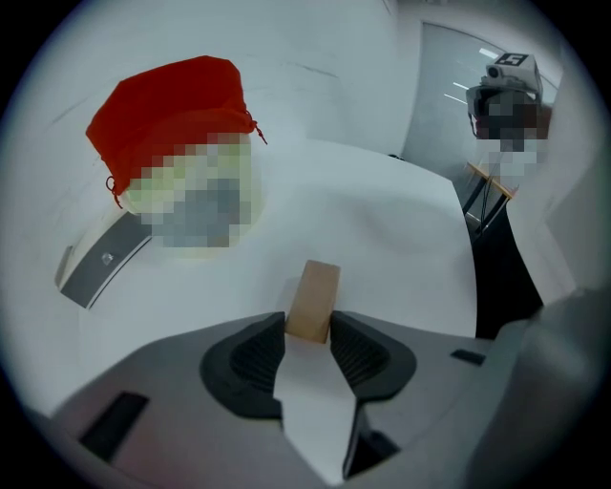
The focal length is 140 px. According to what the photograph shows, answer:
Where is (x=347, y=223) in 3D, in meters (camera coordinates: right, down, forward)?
(0.054, -0.029, 0.189)

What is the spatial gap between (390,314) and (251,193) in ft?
0.673

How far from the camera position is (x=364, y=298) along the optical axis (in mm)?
124

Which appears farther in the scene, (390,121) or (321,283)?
(390,121)

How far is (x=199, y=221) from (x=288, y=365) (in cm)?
15.7

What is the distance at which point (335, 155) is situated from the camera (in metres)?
0.379

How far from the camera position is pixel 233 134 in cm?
10.8

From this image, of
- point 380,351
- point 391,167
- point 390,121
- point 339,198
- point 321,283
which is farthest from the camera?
point 390,121

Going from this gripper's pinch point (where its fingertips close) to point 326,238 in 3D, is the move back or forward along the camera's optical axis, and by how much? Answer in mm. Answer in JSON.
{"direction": "forward", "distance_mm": 62}

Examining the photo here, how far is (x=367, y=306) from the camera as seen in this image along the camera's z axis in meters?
0.120

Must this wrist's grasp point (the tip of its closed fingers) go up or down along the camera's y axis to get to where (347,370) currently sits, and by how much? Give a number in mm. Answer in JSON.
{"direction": "down", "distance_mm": 20}

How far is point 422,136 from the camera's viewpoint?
133.1cm

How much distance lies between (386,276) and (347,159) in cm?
35.5

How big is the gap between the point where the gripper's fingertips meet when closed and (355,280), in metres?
0.051

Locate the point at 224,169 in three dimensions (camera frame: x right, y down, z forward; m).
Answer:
(-0.080, -0.073, 0.118)

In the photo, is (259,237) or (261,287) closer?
(261,287)

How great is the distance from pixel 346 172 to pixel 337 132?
2.200 feet

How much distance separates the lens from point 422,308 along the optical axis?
0.113 meters

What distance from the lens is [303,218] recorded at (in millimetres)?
196

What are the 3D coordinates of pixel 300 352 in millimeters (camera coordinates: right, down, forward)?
(-6, 85, 97)

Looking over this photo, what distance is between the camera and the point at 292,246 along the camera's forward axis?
16.4 cm

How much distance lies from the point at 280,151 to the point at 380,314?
49.2 cm

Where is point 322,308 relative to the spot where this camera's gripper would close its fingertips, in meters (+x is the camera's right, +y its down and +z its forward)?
(0.002, -0.007, -0.010)

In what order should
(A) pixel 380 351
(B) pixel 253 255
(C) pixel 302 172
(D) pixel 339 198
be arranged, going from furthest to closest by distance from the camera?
(C) pixel 302 172 → (D) pixel 339 198 → (B) pixel 253 255 → (A) pixel 380 351

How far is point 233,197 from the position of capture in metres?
0.141

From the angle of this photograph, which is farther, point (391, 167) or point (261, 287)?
point (391, 167)

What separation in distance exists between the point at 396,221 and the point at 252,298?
0.704 feet
